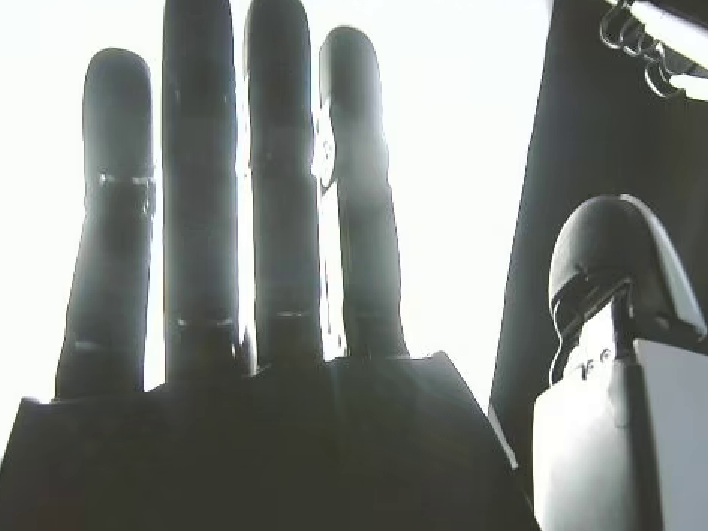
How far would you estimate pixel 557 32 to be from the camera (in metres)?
0.480

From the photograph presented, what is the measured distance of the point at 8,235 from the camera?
335 mm

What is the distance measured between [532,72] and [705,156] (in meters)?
0.284

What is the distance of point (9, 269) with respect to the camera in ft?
1.116

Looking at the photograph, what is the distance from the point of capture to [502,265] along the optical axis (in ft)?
1.773

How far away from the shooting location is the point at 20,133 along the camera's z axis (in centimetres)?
32.2

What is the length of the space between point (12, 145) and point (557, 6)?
0.488 meters

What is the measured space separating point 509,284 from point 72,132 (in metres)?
0.452

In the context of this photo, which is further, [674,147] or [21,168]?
[674,147]

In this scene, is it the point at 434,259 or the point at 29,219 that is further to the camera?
the point at 434,259

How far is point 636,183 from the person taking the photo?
22.99 inches

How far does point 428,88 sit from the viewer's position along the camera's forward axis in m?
0.438

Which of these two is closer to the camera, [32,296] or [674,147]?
[32,296]

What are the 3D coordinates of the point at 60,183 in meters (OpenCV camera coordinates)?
(-0.205, -0.058, 0.340)

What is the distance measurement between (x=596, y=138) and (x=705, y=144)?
0.157 metres

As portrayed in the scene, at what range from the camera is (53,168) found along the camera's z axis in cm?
33.6

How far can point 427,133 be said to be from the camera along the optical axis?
45.0 centimetres

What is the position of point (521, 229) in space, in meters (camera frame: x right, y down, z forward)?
(0.190, -0.041, 0.538)

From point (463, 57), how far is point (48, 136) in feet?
1.127

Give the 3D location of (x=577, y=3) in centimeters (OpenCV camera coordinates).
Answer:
(22.6, -26.6, 47.9)

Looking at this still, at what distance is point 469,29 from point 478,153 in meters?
0.113
